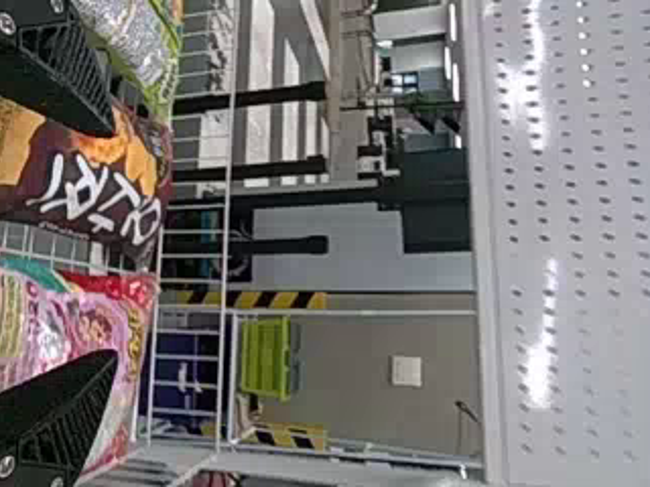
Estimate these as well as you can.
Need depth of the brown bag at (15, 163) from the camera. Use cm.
Roughly 24.9 cm from the viewpoint.
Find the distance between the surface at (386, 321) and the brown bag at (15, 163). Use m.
Best guess: 1.911 m.
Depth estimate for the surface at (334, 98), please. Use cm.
It's 642.1 cm away.
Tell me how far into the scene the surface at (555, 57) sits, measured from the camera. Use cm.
Around 43.3 cm.
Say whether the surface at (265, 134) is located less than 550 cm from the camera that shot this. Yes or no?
Yes.
